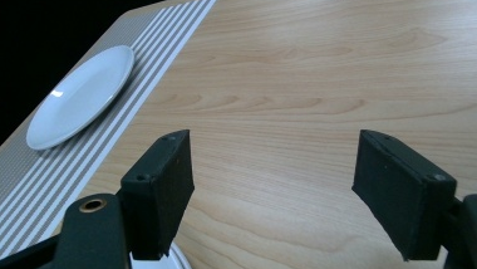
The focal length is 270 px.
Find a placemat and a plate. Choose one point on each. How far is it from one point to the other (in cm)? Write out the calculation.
Placemat: pixel (37, 180), depth ≈ 34.9 cm
Plate: pixel (83, 94), depth ≈ 44.7 cm
Difference across the image ≈ 12.3 cm
Depth difference = 44.7 - 34.9 = 9.8 cm
Distance = sqrt(difference across the image^2 + depth difference^2) = sqrt(12.3^2 + 9.8^2) = 15.7 cm
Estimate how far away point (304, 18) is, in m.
0.299
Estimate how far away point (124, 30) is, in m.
0.554
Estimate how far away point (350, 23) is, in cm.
25.9
